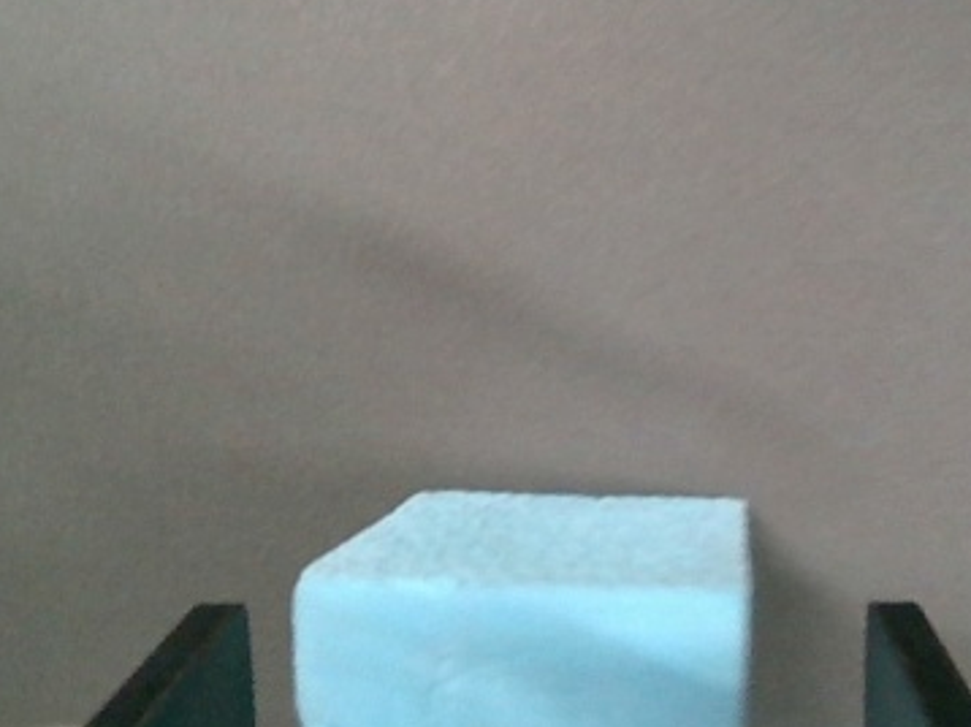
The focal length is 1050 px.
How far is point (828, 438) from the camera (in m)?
0.177
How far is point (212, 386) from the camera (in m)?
0.188
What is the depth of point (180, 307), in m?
0.187
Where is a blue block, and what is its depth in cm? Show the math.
Position in the image: (524, 665)
Edge pixels: (299, 703), (744, 703)
Size in the image = 744 - 299 = 445 px
Real size: about 5.7 cm
Depth = focal length * real size / size in the image = 1050 * 5.7 / 445 = 13.4 cm
